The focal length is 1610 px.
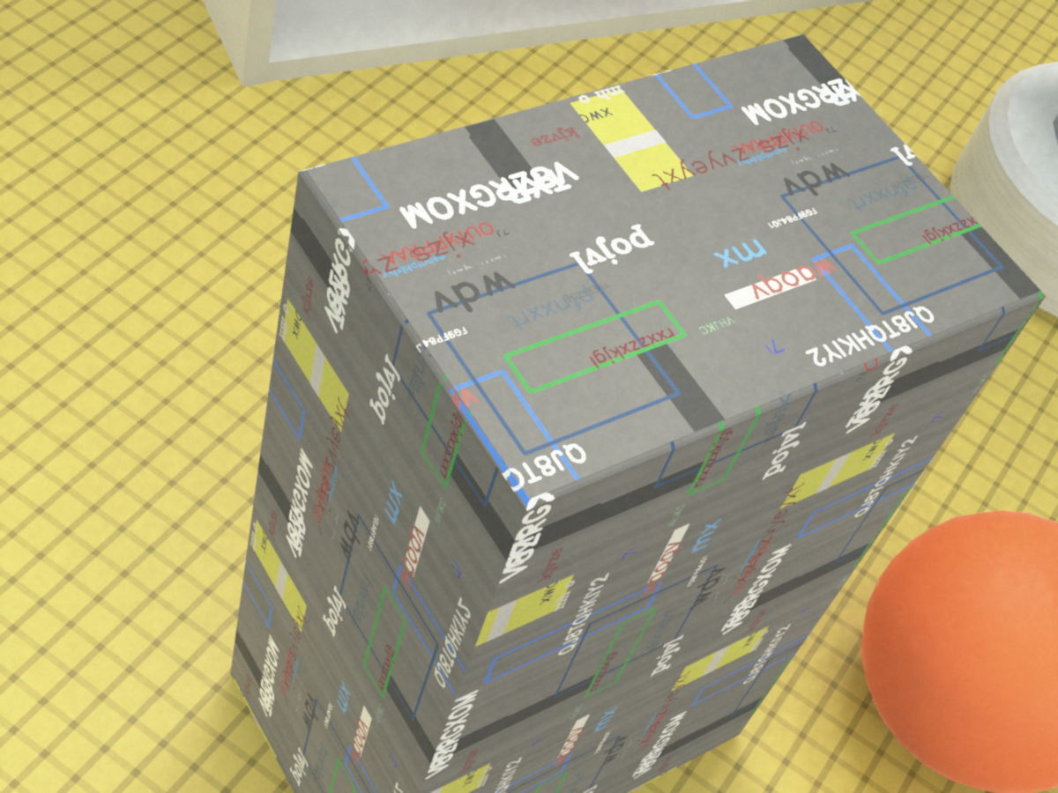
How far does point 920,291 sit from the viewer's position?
23.7 centimetres

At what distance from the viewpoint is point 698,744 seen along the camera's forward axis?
1.134 ft

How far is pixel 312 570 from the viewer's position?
10.85 inches

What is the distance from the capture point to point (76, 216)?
0.412 metres

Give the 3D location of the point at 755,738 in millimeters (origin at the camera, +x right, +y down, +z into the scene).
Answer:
(51, 77, 361)

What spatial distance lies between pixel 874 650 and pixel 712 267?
147 millimetres

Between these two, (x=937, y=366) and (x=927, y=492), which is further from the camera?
(x=927, y=492)

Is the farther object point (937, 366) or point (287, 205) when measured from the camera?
point (287, 205)

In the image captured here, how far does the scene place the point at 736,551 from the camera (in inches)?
10.12

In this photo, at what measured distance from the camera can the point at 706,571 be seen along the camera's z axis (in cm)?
25.7

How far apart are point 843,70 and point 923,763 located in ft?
0.810

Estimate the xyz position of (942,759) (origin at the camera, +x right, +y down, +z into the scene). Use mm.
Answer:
(87, 77, 340)

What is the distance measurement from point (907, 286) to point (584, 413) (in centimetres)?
5.8

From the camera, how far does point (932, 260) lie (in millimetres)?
241

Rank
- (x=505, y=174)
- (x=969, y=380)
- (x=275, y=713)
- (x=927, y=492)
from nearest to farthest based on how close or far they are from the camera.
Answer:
(x=505, y=174), (x=969, y=380), (x=275, y=713), (x=927, y=492)

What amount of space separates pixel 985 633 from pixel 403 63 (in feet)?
0.799

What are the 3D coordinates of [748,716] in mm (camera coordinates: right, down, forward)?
(48, 70, 351)

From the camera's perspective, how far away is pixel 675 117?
9.81 inches

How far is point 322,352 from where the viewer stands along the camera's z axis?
0.240 m

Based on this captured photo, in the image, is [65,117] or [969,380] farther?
[65,117]

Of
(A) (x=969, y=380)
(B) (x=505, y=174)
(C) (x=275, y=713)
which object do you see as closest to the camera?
(B) (x=505, y=174)

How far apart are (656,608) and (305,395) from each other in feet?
0.214
